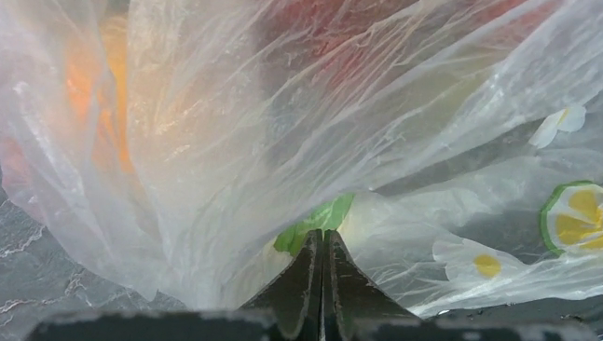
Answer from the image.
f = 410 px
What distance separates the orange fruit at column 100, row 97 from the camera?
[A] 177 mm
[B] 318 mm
A
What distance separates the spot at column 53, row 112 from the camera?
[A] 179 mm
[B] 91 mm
A
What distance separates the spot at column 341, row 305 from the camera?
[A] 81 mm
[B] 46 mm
A
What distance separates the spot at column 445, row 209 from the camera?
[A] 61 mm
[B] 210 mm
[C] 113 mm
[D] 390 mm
B
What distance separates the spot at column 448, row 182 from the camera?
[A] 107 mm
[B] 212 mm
B
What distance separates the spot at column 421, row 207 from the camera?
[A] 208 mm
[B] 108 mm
A
